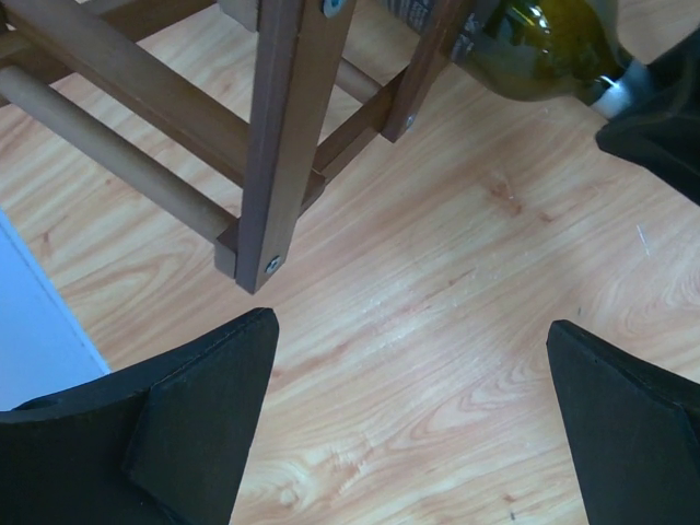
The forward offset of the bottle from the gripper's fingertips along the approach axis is 0.126 m.
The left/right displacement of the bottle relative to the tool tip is 0.054 m right.
